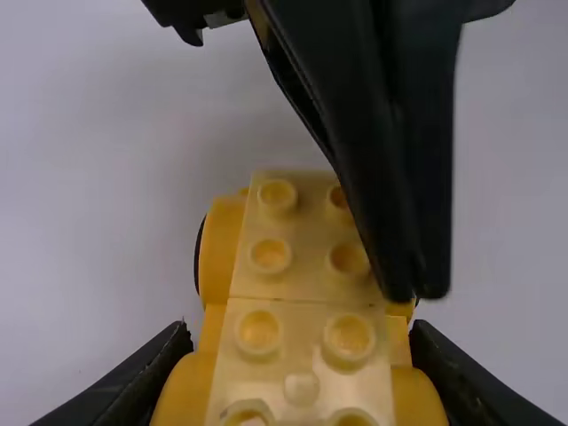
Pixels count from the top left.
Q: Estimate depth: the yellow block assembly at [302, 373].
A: I'd say 6.2 centimeters.
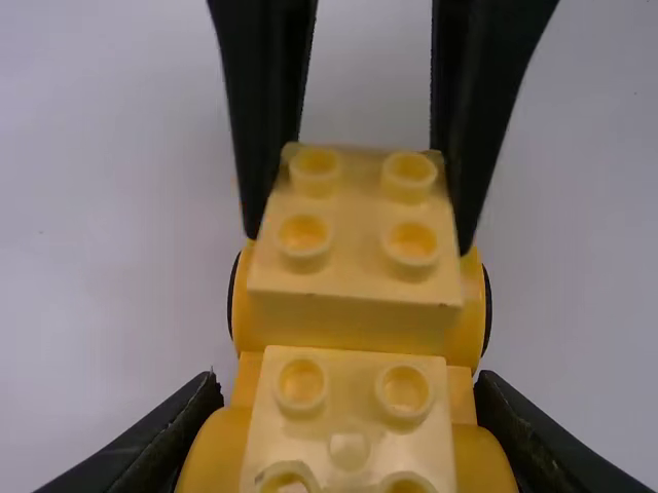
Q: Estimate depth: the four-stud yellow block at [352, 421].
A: I'd say 6.5 centimeters.
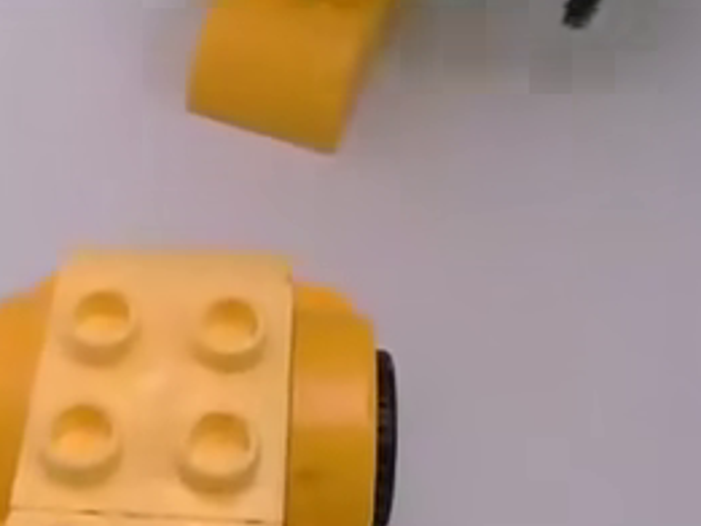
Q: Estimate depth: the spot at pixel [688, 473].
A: I'd say 17.3 centimeters.
